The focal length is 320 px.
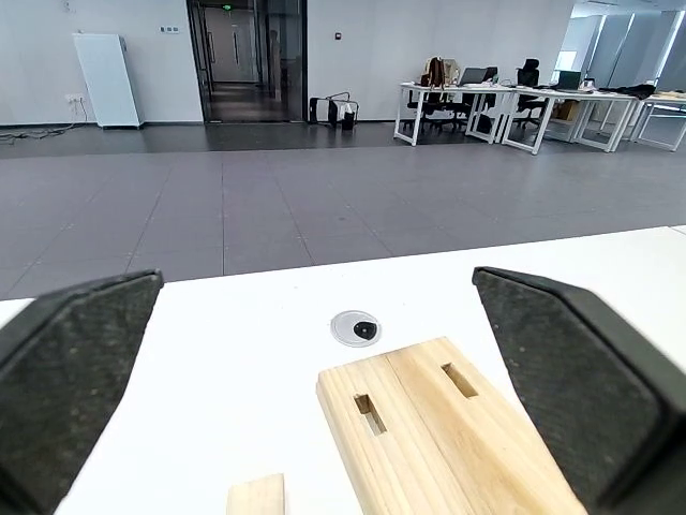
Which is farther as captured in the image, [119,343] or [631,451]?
[119,343]

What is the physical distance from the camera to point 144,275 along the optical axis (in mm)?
88

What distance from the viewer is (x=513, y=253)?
56.9 centimetres

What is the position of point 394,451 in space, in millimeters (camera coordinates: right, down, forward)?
(37, 128, 234)

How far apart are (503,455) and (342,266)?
32.5 cm

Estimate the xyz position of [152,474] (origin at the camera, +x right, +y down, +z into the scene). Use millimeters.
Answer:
(-140, 149, 239)

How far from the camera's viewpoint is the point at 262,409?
0.947 ft

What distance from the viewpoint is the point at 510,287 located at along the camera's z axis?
80 millimetres

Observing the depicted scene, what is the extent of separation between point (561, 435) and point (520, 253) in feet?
1.881

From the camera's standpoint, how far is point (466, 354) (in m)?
0.357

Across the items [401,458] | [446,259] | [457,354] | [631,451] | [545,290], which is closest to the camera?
[631,451]

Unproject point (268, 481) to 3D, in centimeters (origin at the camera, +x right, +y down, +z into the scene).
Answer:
(-5.1, 14.3, 22.3)

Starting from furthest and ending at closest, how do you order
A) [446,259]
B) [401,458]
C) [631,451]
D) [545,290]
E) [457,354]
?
[446,259] > [457,354] > [401,458] > [545,290] > [631,451]

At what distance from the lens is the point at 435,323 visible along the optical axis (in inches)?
15.78

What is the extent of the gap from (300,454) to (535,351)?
9.28 inches

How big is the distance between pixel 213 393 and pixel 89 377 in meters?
0.261

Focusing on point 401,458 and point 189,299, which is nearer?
point 401,458

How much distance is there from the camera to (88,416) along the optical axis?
6.7 cm

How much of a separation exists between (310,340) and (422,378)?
0.133 meters

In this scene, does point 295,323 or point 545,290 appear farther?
point 295,323

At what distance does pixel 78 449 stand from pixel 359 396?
0.231 metres

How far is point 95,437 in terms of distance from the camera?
0.069m

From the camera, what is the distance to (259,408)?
290 millimetres
